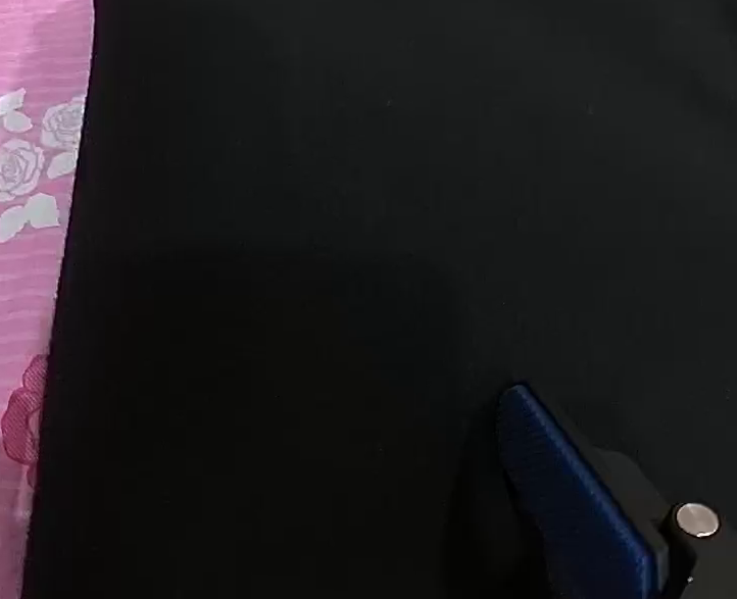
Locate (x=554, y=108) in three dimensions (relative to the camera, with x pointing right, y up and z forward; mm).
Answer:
(44, 42, 135)

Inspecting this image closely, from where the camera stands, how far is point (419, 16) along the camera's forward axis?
0.451ft

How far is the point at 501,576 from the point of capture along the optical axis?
0.102 metres

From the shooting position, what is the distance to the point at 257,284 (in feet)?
0.359

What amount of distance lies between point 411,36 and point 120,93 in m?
0.067

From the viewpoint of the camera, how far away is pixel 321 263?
0.371 feet

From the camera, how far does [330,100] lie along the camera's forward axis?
12.5 centimetres

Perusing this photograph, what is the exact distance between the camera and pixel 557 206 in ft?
0.419

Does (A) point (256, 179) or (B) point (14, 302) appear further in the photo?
(B) point (14, 302)

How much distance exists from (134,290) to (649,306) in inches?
4.10

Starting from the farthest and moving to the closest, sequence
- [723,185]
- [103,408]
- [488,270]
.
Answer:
[723,185] > [488,270] > [103,408]

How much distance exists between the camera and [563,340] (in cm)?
11.9

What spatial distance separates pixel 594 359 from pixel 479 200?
4.0cm

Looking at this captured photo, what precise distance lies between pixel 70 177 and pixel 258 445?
0.113 metres

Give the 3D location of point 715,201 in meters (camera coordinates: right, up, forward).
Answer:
(0.087, 0.020, 0.137)

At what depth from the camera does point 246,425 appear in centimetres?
10.3

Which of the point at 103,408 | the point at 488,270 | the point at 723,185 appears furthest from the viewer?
the point at 723,185

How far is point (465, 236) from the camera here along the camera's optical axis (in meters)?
0.121

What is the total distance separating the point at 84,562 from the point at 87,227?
0.207 ft

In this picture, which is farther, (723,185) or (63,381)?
(723,185)

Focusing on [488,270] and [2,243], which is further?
[2,243]

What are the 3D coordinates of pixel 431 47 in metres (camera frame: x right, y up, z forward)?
(0.016, 0.056, 0.135)

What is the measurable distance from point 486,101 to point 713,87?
0.078 m
